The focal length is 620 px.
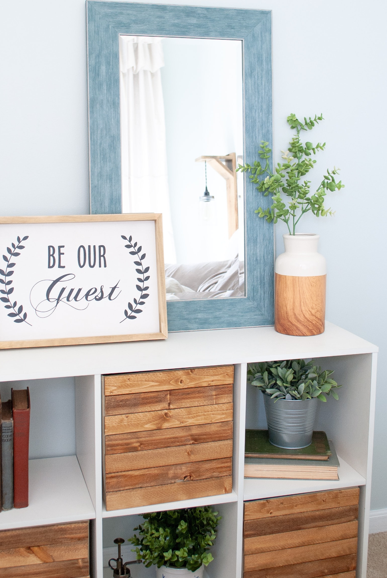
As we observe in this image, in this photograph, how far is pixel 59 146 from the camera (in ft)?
5.52

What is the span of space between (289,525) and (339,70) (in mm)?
1337

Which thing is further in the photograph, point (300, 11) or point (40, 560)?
point (300, 11)

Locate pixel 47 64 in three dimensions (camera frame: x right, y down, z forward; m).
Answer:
(-0.40, -0.61, 1.65)

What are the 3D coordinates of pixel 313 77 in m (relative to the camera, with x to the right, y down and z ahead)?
(0.37, -0.65, 1.90)

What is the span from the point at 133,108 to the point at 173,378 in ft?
2.45

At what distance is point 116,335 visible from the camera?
163 centimetres

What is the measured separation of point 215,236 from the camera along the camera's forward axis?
179 cm

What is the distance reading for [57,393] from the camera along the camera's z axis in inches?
70.2

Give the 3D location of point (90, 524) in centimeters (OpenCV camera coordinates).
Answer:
(-26, 59, 156)

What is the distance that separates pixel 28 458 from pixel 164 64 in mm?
1112

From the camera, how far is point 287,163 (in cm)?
181

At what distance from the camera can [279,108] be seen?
187 centimetres

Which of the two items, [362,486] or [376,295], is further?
[376,295]

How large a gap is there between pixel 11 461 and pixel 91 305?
0.43 m

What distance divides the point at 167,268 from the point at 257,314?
0.31m

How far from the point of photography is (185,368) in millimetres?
1495

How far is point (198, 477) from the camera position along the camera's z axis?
1.57 metres

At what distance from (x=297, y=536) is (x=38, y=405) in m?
0.80

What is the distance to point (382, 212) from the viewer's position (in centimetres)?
204

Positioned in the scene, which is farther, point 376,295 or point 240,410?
point 376,295
